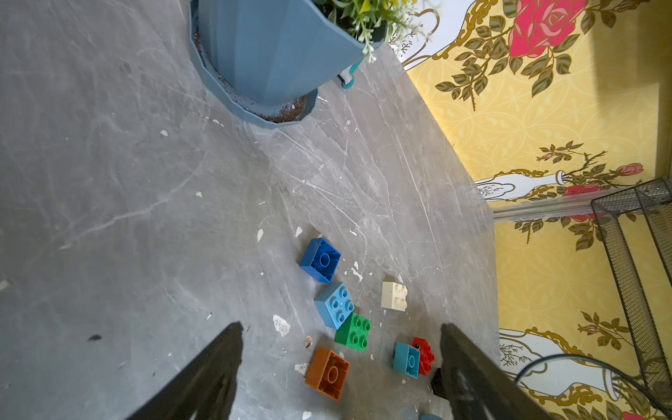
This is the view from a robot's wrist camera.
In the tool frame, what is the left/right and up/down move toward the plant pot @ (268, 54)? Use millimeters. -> 49 mm left, 101 mm up
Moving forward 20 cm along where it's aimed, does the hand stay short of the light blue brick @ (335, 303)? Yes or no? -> no
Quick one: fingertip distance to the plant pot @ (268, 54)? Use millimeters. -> 173 mm
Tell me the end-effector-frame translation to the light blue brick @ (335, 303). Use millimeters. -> 2 mm left, 108 mm down, 110 mm forward
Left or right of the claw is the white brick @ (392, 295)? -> right
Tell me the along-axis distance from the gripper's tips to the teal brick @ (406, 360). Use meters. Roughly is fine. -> 0.12 m
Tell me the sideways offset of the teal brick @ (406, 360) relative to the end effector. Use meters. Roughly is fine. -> 0.09 m right
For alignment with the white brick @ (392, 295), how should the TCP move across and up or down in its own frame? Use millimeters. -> 73 mm right, 154 mm down
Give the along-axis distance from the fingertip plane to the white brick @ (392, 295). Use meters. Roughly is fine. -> 0.16 m
